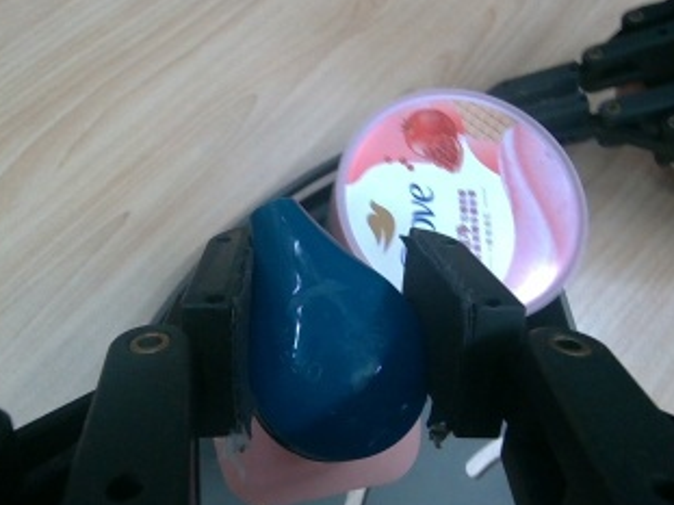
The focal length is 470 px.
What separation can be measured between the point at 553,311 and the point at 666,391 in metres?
0.083

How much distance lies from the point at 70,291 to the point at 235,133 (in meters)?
0.120

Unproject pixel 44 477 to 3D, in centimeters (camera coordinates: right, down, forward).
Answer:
(-4.0, 3.1, 6.0)

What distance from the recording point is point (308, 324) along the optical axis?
91mm

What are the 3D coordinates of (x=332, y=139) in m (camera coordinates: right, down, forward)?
(-0.003, -0.063, 0.264)

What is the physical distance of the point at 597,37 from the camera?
312 millimetres

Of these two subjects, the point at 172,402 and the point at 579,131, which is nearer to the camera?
the point at 172,402

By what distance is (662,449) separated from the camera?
56 millimetres

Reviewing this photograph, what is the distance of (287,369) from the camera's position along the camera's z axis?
8.8 cm

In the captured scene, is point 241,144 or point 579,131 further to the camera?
point 241,144

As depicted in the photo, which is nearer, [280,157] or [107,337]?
[107,337]

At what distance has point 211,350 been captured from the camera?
2.95 inches

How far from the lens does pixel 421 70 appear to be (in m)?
0.286

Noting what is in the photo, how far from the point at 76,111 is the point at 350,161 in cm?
17.0

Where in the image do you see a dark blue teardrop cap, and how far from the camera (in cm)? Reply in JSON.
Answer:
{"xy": [328, 358], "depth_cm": 8.8}

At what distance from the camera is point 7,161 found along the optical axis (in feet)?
0.766

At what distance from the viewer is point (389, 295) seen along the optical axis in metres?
0.097
